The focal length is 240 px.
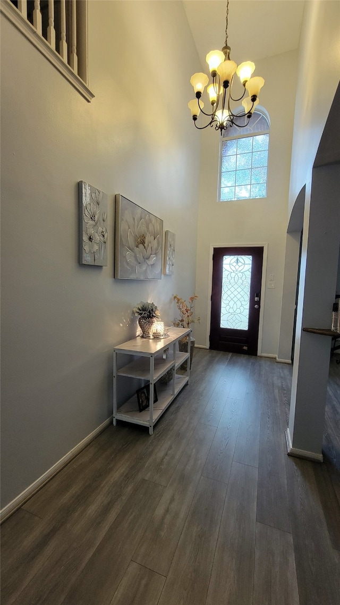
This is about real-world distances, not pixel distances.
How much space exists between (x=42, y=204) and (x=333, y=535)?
243 centimetres

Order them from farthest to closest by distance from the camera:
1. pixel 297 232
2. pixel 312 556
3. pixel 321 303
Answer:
1. pixel 297 232
2. pixel 321 303
3. pixel 312 556

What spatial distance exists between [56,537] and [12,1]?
2.70m

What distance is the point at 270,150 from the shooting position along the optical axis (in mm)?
3996

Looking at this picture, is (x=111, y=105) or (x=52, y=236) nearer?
(x=52, y=236)

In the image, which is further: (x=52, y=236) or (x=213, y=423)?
(x=213, y=423)

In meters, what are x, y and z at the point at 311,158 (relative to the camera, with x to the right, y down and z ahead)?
(0.97, -0.99, 1.65)

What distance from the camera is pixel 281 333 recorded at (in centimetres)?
399

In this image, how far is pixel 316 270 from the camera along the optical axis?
172 centimetres

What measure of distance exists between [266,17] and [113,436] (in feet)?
18.4

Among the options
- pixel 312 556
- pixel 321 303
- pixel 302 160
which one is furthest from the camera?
pixel 302 160

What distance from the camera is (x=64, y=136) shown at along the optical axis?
1.52 metres

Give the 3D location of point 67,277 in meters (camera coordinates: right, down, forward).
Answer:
(-0.68, -0.17, 1.61)

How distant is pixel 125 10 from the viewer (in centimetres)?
203

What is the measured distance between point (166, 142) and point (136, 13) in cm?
107

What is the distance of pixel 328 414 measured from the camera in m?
2.48

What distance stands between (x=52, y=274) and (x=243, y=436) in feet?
6.49

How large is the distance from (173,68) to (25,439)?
14.1ft

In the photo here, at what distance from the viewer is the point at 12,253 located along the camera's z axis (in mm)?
1252

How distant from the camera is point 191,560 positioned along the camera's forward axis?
45.3 inches

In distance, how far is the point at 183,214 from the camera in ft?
12.3

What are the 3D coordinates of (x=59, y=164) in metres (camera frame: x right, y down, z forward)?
(-0.69, -0.86, 1.50)

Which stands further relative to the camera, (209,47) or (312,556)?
(209,47)
